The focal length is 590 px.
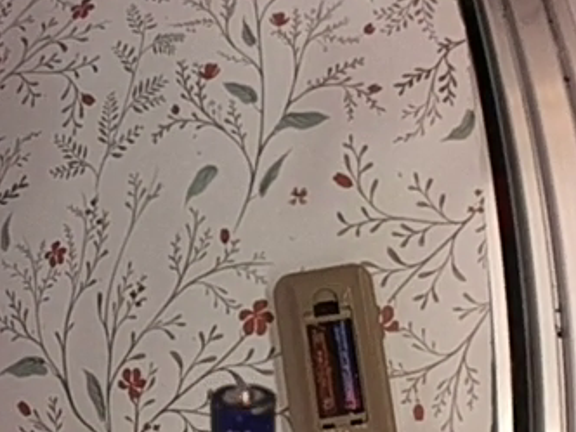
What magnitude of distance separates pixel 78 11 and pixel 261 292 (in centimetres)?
24.0

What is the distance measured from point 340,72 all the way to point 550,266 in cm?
16.3

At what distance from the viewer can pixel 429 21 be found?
1.152ft

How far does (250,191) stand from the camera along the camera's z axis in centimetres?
32.3

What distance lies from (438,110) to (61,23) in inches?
10.25

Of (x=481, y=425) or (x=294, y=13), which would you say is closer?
(x=481, y=425)

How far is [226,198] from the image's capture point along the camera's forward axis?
323mm

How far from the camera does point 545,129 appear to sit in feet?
1.05

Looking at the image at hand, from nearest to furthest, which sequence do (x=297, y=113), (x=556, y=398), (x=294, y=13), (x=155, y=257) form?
(x=556, y=398) → (x=155, y=257) → (x=297, y=113) → (x=294, y=13)

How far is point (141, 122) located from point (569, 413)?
0.29 metres

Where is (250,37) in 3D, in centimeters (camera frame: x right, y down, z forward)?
(-2.2, -11.2, 35.8)

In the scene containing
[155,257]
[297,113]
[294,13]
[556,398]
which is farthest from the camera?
[294,13]

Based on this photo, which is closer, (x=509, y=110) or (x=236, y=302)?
(x=236, y=302)

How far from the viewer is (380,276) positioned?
11.84 inches

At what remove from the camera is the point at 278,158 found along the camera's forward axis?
329mm

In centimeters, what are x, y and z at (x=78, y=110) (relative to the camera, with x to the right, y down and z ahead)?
(-13.1, -6.7, 35.3)

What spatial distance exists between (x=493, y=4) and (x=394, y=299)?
202 millimetres

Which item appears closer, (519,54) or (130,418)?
(130,418)

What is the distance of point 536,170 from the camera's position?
1.036ft

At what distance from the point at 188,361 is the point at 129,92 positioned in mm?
169

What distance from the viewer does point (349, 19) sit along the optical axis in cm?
35.6

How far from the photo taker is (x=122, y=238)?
1.053 ft

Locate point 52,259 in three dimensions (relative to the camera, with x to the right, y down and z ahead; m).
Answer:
(-0.134, 0.025, 0.320)
